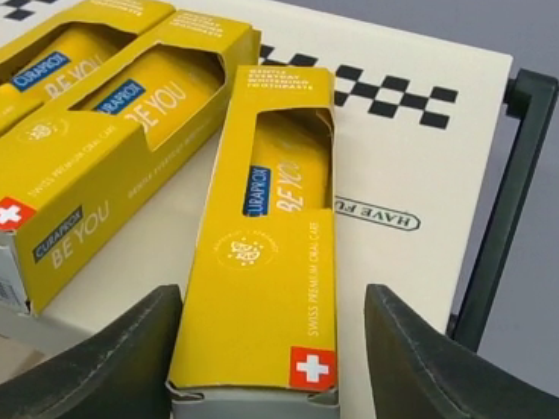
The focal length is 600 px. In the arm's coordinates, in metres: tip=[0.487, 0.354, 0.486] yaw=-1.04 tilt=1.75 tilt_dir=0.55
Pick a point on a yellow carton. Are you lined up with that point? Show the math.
Yellow carton: at (252, 384)
Spot straight below the gripper: (271, 299)
Gap right in the picture ≈ -0.003 m
Gap up in the picture ≈ -0.028 m
Picture right, in the arm's axes = (cos(yaw), sin(yaw)) = (cos(-1.04), sin(-1.04)) = (0.506, -0.862)
Picture up, in the arm's axes = (-sin(yaw), cos(yaw)) = (0.862, 0.506)
Move = gap right × picture right + gap up × picture up = -0.003 × (0.506, -0.862) + (-0.028) × (0.862, 0.506) = (-0.026, -0.012) m
New position = tip + move = (0.487, 0.354) + (-0.026, -0.012) = (0.461, 0.342) m
Length of the move = √((-0.026)² + (-0.012)²) = 0.029 m
Lined up (within 0.02 m)? 0.029 ≥ 0.02, so no
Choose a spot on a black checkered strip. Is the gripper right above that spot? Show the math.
Black checkered strip: at (388, 94)
Spot straight below the gripper: (271, 299)
Gap right in the picture ≈ 0.054 m
Gap up in the picture ≈ 0.157 m
Picture right, in the arm's axes = (cos(yaw), sin(yaw)) = (cos(-1.04), sin(-1.04)) = (0.506, -0.862)
Picture up, in the arm's axes = (-sin(yaw), cos(yaw)) = (0.862, 0.506)
Move = gap right × picture right + gap up × picture up = 0.054 × (0.506, -0.862) + 0.157 × (0.862, 0.506) = (0.163, 0.033) m
New position = tip + move = (0.487, 0.354) + (0.163, 0.033) = (0.650, 0.387) m
Length of the move = √(0.163² + 0.033²) = 0.166 m
Lined up (within 0.02 m)? 0.166 ≥ 0.02, so no
